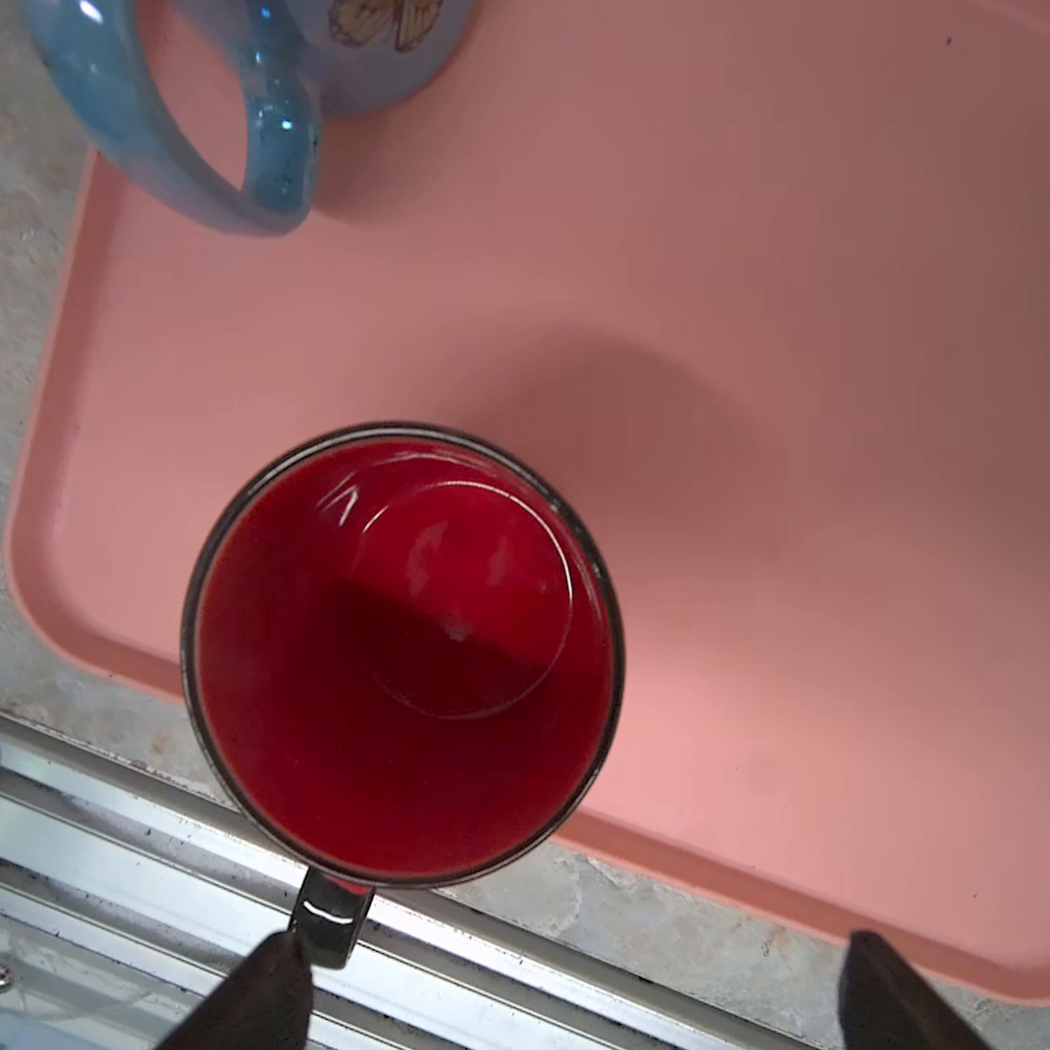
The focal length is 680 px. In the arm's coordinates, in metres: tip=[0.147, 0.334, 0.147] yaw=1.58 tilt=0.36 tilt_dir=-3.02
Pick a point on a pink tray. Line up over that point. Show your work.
Pink tray: at (989, 351)
Spot straight below the gripper: (562, 817)
Error right in the image ≈ 0.130 m
Error up in the image ≈ 0.103 m
Image right, in the arm's axes = (cos(yaw), sin(yaw)) = (cos(1.58), sin(1.58)) = (-0.009, 1.000)
Image up, in the arm's axes = (-sin(yaw), cos(yaw)) = (-1.000, -0.009)
Move = error right * image right + error up * image up = 0.130 * (-0.009, 1.000) + 0.103 * (-1.000, -0.009) = (-0.104, 0.129) m
Target = tip + move = (0.147, 0.334) + (-0.104, 0.129) = (0.043, 0.463) m
Distance to move = sqrt((-0.104)^2 + 0.129^2) = 0.166 m
Lined up before moving (within 0.02 m)? 0.166 >= 0.02, so no
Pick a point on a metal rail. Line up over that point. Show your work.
Metal rail: at (44, 876)
Spot straight below the gripper: (562, 817)
Error right in the image ≈ -0.190 m
Error up in the image ≈ -0.063 m
Image right, in the arm's axes = (cos(yaw), sin(yaw)) = (cos(1.58), sin(1.58)) = (-0.009, 1.000)
Image up, in the arm's axes = (-sin(yaw), cos(yaw)) = (-1.000, -0.009)
Move = error right * image right + error up * image up = -0.190 * (-0.009, 1.000) + (-0.063) * (-1.000, -0.009) = (0.065, -0.189) m
Target = tip + move = (0.147, 0.334) + (0.065, -0.189) = (0.212, 0.145) m
Distance to move = sqrt(0.065^2 + (-0.189)^2) = 0.200 m
Lined up before moving (within 0.02 m)? 0.200 >= 0.02, so no
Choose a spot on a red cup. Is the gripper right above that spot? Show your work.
Red cup: at (401, 654)
Spot straight below the gripper: (562, 817)
Error right in the image ≈ -0.054 m
Error up in the image ≈ 0.014 m
Image right, in the arm's axes = (cos(yaw), sin(yaw)) = (cos(1.58), sin(1.58)) = (-0.009, 1.000)
Image up, in the arm's axes = (-sin(yaw), cos(yaw)) = (-1.000, -0.009)
Move = error right * image right + error up * image up = -0.054 * (-0.009, 1.000) + 0.014 * (-1.000, -0.009) = (-0.014, -0.054) m
Target = tip + move = (0.147, 0.334) + (-0.014, -0.054) = (0.133, 0.280) m
Distance to move = sqrt((-0.014)^2 + (-0.054)^2) = 0.056 m
Lined up (within 0.02 m)? 0.056 >= 0.02, so no
